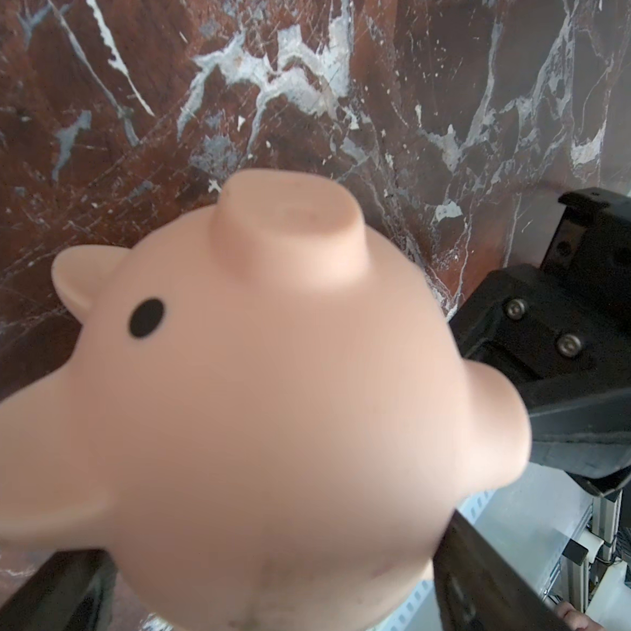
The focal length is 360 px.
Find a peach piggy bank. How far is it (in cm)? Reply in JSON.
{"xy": [265, 427], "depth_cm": 6.0}
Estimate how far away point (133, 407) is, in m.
0.064
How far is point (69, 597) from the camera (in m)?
0.072
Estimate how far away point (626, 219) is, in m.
0.119
